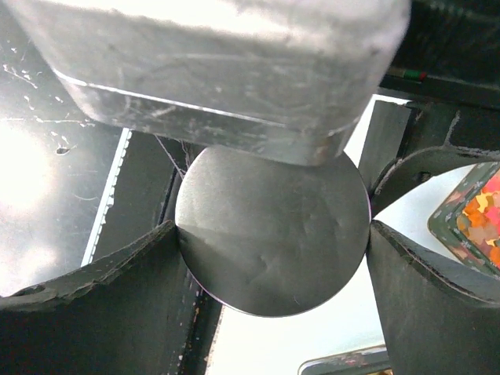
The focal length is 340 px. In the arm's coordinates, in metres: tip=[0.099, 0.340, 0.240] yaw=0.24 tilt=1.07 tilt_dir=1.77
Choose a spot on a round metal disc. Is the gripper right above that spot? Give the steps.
Round metal disc: at (272, 218)
Where the gripper would land: (272, 227)
Gap right in the picture ~ 0.000 m
Gap up in the picture ~ 0.003 m
Picture right, in the arm's axes = (cos(yaw), sin(yaw)) = (cos(0.24), sin(0.24)) = (0.971, 0.238)
Picture up, in the arm's axes = (-sin(yaw), cos(yaw)) = (-0.238, 0.971)
Move = gap right * picture right + gap up * picture up = 0.000 * (0.971, 0.238) + 0.003 * (-0.238, 0.971) = (-0.001, 0.003) m
Target = tip + move = (0.099, 0.340) + (-0.001, 0.003) = (0.098, 0.343) m
Distance to move = sqrt((-0.001)**2 + 0.003**2) = 0.003 m
Lined up (within 0.02 m)? 0.003 < 0.02, so yes
